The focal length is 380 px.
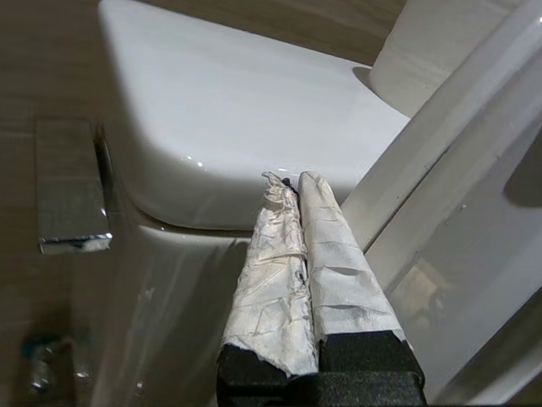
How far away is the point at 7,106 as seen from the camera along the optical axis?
331 mm

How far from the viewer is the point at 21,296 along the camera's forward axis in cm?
48.4

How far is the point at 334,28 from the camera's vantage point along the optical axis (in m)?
0.444

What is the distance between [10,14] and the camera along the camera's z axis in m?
0.290

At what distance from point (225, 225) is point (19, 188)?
13.34 inches

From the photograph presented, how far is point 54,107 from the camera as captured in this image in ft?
1.160

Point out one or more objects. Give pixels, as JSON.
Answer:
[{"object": "chrome lever", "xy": [72, 242]}, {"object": "tank", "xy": [213, 128]}]

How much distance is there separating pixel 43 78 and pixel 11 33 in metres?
0.042

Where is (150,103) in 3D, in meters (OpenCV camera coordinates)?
(-0.050, -0.042, 0.158)

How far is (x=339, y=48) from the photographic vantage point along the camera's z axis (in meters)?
0.468

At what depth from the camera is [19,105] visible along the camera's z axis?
335 millimetres

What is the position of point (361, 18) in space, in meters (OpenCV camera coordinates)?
(0.107, -0.220, 0.455)

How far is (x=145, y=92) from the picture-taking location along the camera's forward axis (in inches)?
6.36

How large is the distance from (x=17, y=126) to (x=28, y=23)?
9.7 centimetres
